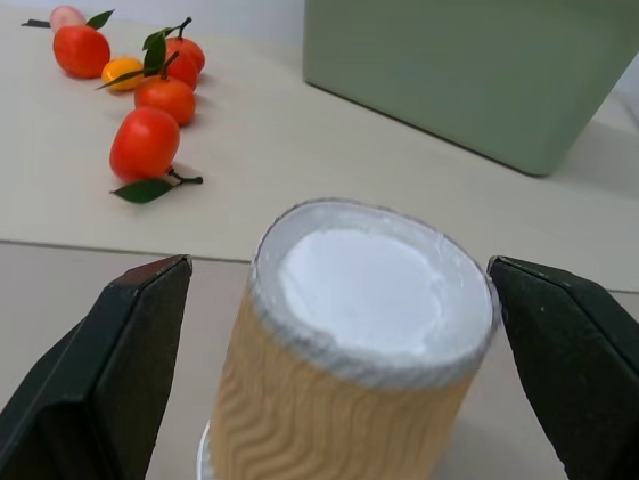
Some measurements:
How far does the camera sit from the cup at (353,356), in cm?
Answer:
8.3cm
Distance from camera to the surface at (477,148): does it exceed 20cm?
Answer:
yes
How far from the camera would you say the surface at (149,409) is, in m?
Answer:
0.073m
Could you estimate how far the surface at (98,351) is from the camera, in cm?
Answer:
6.1cm
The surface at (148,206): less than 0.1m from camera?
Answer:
no
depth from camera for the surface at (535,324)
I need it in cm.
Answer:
8.5cm
